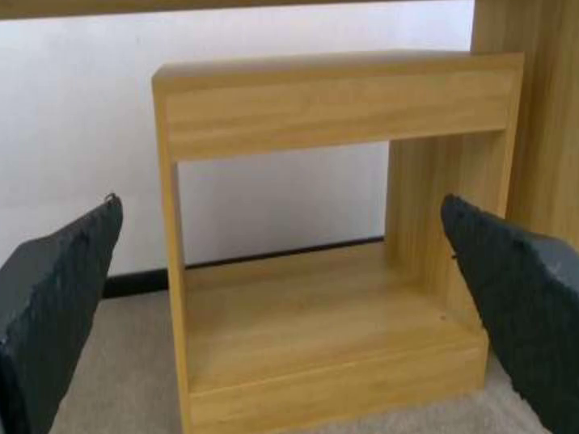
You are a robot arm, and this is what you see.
* **farther of the spot at pixel (171, 187) and the spot at pixel (109, 313):** the spot at pixel (109, 313)
* **farther of the spot at pixel (222, 246) and the spot at pixel (389, 431):** the spot at pixel (222, 246)
* **farther of the spot at pixel (278, 104) and the spot at pixel (505, 402):** the spot at pixel (505, 402)
